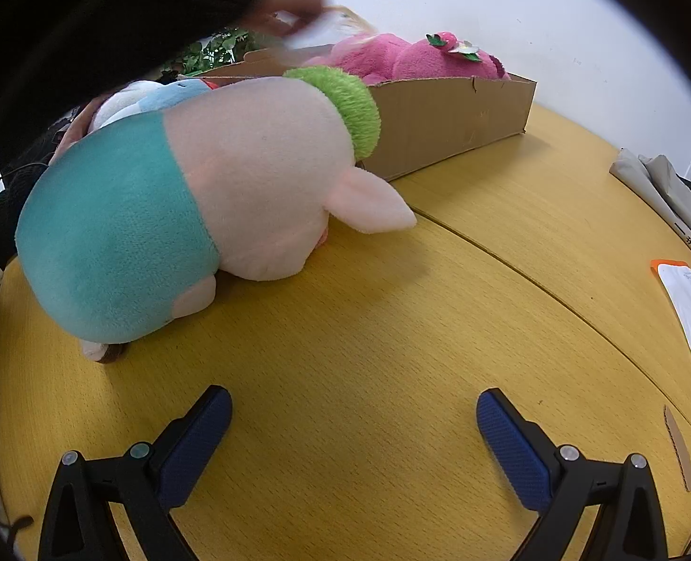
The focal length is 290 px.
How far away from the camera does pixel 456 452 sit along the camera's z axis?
0.306ft

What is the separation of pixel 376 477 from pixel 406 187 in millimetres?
194

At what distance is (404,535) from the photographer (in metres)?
0.073

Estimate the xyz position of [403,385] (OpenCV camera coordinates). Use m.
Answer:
(0.024, 0.043, 0.114)

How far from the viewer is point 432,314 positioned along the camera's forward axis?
13.7 cm

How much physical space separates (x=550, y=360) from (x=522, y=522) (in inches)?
3.16

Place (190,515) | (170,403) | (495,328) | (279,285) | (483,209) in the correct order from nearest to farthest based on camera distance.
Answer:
(190,515) → (170,403) → (495,328) → (279,285) → (483,209)

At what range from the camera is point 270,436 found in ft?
0.330

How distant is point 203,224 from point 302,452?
94 mm

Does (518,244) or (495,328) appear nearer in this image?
(495,328)

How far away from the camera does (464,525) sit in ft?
0.239

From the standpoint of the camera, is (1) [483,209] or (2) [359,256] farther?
(1) [483,209]

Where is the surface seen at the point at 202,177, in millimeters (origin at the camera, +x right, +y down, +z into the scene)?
(-51, -38, 91)

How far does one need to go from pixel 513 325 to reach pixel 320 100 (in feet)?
0.462

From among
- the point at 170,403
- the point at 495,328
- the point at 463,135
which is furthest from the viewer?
the point at 463,135

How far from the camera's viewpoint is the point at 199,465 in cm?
7.4

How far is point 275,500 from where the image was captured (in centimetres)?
8.3

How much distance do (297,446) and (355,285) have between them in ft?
0.274

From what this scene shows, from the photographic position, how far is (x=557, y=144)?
0.336 meters

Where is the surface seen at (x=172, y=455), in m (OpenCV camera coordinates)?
(-0.051, 0.049, 0.062)

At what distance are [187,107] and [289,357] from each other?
11.5 centimetres

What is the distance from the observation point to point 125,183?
76mm
